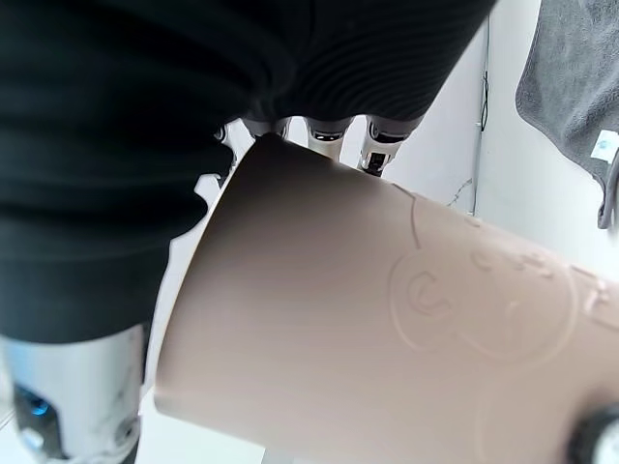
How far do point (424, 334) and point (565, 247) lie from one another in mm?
421

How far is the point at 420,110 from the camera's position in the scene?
8.4 centimetres

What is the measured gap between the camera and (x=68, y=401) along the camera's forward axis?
62mm

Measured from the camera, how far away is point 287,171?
81 mm

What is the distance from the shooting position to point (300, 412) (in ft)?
0.24

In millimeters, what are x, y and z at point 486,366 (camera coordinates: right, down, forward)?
(46, 28, 73)

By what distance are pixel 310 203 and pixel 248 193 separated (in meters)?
0.02

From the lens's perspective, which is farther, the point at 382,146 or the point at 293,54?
the point at 382,146

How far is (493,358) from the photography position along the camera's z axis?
0.239ft

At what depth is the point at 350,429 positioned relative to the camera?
72 mm

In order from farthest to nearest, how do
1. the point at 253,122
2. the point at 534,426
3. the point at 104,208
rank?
the point at 253,122, the point at 534,426, the point at 104,208

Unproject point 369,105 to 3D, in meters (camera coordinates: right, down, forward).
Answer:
(0.019, -0.037, 0.077)

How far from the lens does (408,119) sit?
87 millimetres

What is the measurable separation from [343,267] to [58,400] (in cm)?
6.5

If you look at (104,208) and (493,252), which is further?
(493,252)

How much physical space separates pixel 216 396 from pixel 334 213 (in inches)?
2.07

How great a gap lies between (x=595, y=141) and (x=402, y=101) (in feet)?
1.16

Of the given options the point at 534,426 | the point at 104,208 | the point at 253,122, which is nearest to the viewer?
the point at 104,208

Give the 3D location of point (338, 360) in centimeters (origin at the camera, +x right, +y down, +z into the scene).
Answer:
(1.1, 2.6, 7.2)

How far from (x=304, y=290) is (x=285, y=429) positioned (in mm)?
33

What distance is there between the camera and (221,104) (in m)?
0.06

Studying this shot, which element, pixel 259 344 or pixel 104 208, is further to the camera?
pixel 259 344

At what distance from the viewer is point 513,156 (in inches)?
20.19
